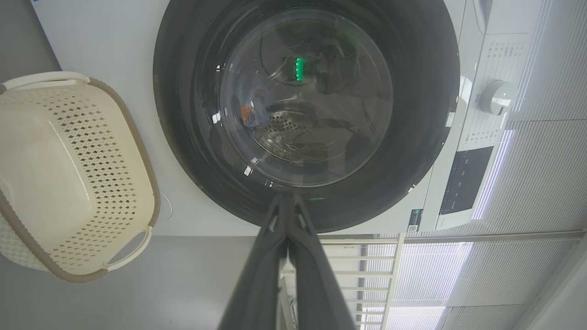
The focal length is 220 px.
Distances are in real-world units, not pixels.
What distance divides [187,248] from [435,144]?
833 mm

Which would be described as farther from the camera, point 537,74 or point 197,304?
point 197,304

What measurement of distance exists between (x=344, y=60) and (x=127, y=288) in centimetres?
71.1

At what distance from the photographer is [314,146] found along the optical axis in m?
0.42

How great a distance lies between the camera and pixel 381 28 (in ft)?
1.04

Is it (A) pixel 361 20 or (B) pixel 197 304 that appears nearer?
(A) pixel 361 20

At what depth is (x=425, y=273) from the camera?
81.5 centimetres

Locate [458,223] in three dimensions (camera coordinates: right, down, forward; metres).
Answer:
(0.375, 0.106, 0.510)

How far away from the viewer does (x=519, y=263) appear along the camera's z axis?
0.76 metres

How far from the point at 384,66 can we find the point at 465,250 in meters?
0.73

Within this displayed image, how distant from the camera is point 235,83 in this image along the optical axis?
378 millimetres

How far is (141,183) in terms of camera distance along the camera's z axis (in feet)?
1.53

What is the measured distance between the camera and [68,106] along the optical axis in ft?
1.25

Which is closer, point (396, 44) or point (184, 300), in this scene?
point (396, 44)

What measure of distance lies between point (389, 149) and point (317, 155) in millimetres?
130

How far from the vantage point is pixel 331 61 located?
0.35 metres

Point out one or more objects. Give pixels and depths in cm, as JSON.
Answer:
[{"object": "dial", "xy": [497, 96], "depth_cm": 35.5}, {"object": "dark control panel", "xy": [465, 183], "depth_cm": 45.5}, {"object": "door", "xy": [192, 114], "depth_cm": 37.8}]

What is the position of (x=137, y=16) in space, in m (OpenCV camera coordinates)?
(-0.254, -0.259, 0.338)
